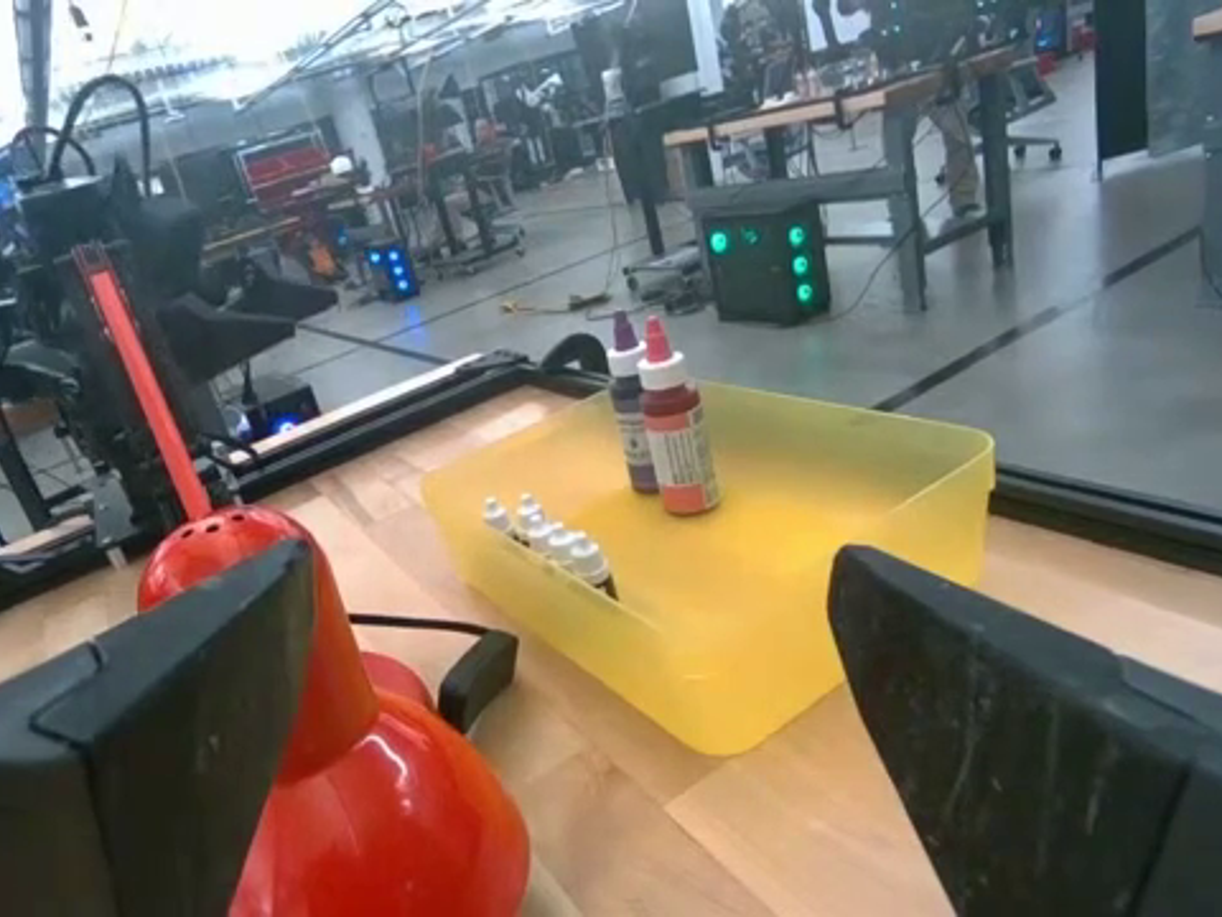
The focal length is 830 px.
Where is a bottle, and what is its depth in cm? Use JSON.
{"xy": [673, 416], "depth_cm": 48.2}
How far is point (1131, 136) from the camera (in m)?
3.70
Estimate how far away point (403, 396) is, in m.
0.84
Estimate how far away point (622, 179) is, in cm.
412.6
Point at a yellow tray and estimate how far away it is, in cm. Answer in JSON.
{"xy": [709, 648], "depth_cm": 29.7}
